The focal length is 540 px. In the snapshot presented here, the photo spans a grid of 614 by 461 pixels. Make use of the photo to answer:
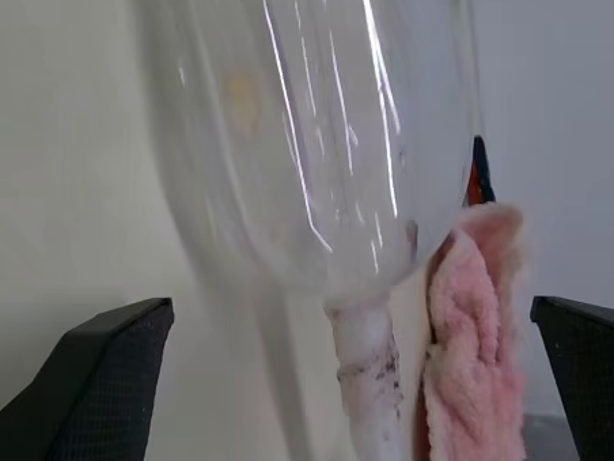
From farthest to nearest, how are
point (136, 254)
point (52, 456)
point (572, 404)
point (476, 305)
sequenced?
point (476, 305) > point (136, 254) > point (572, 404) > point (52, 456)

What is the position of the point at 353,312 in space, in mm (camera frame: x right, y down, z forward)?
(12, 21, 139)

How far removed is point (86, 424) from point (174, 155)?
88 millimetres

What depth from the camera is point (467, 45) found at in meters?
0.613

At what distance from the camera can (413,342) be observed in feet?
1.094

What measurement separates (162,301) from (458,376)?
0.270 metres

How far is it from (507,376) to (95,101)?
335 mm

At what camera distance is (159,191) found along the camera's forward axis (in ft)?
0.438

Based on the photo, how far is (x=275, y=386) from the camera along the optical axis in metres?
0.176

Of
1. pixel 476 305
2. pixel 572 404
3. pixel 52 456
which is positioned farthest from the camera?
pixel 476 305

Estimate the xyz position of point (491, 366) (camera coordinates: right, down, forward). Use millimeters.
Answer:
(124, 92, 357)

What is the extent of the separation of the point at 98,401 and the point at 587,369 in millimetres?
74

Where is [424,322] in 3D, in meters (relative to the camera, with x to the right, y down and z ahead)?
(0.078, 0.062, 0.354)

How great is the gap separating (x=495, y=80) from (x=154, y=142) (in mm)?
565

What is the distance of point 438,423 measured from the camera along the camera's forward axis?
0.312m

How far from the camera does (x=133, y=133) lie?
0.128 metres

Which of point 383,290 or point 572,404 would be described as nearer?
point 572,404

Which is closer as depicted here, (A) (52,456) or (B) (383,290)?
(A) (52,456)

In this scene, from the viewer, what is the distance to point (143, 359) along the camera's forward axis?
0.086m

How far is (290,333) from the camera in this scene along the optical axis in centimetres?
18.7

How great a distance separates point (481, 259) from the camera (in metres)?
0.377

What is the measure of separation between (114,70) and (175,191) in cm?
3.2

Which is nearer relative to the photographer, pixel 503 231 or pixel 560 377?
pixel 560 377
